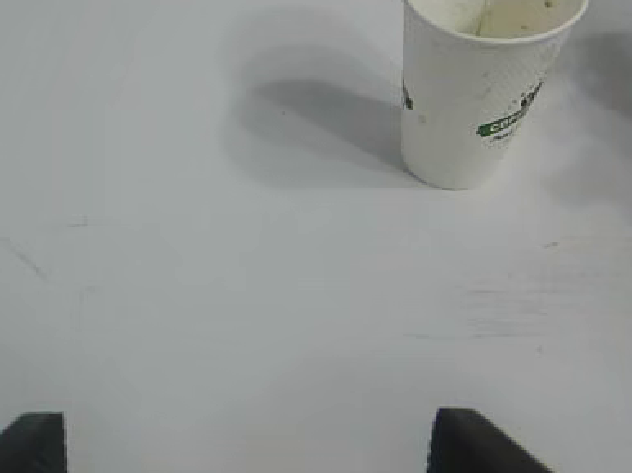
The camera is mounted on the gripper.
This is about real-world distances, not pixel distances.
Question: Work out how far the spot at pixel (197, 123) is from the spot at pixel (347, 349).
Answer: 0.184 metres.

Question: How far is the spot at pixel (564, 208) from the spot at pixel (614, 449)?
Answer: 0.146 metres.

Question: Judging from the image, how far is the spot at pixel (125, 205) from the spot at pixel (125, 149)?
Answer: 0.045 metres.

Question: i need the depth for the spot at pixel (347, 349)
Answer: 0.425 metres.

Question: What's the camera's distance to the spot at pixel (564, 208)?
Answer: 0.489 metres.

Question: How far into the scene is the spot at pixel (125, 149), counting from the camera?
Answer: 0.506 metres.

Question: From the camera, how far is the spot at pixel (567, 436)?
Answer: 0.400 metres.

